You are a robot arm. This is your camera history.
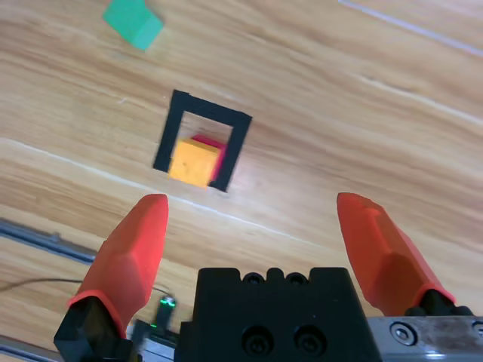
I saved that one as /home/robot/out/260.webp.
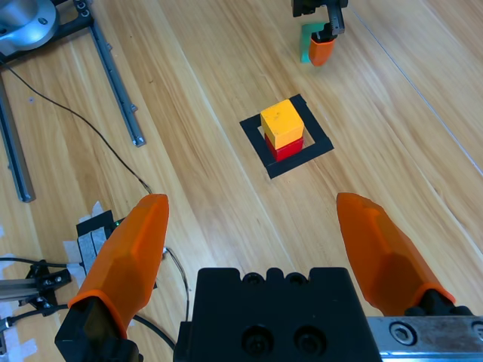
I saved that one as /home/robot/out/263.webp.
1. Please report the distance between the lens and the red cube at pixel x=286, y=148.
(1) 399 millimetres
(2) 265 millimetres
(1) 399 millimetres
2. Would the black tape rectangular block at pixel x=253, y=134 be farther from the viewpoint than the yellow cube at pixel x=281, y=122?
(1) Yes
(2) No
(1) Yes
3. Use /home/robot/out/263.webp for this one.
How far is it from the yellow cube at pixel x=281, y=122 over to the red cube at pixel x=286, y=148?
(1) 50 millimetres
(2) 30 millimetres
(1) 50 millimetres
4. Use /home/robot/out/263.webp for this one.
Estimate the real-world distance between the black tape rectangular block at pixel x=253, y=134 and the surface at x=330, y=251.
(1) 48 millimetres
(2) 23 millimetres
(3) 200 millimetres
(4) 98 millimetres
(3) 200 millimetres
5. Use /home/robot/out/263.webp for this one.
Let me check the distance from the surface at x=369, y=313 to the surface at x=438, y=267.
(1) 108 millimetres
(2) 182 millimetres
(1) 108 millimetres
